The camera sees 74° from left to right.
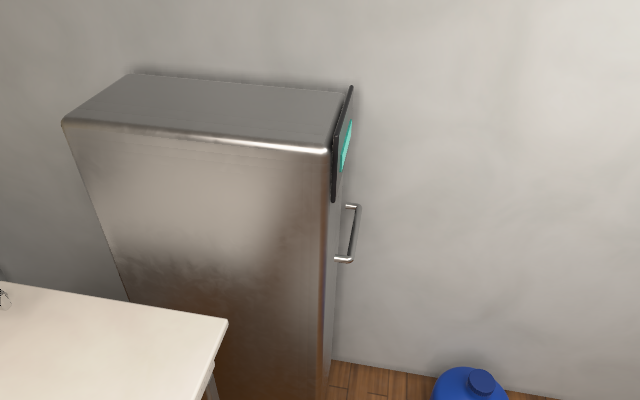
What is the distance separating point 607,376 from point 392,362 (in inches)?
39.39

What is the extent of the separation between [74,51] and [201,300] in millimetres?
982

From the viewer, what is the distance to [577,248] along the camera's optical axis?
1584 mm

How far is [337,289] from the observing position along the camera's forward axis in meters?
1.963

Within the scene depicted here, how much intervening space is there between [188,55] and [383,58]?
25.27 inches

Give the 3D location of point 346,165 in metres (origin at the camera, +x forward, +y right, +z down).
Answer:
(1.548, 0.097, -0.126)

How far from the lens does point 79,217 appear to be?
198.5cm

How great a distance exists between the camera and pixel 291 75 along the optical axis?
137.9cm

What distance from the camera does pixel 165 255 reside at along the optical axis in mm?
1430

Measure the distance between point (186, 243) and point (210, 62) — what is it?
60.3 centimetres

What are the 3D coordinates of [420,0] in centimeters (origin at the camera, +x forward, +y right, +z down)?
(118.0, 28.1, -55.7)

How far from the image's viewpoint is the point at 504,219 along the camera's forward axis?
5.136 feet

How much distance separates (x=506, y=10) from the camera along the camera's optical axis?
1.157m

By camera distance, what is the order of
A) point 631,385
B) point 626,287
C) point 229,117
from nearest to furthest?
point 229,117 → point 626,287 → point 631,385

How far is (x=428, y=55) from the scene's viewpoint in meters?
1.264

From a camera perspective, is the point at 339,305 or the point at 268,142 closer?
the point at 268,142

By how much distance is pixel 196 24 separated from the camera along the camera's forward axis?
1.335 meters

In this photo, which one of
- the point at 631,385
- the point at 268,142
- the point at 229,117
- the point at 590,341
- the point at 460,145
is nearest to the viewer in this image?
the point at 268,142

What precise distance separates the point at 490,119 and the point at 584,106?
265 millimetres

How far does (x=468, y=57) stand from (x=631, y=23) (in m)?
0.412

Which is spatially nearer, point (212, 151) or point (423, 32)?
point (212, 151)

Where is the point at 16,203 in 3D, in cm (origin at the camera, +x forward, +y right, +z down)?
(200.6, -144.2, 1.7)

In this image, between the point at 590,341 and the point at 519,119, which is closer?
the point at 519,119
